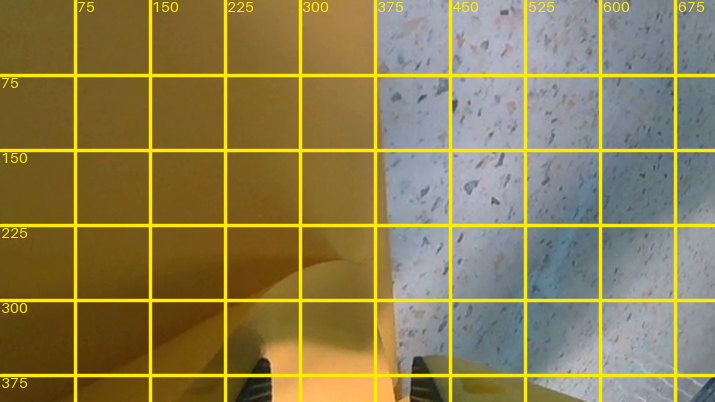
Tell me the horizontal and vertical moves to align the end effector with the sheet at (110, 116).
left 25 millimetres, up 50 millimetres
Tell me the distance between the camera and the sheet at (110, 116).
62 millimetres
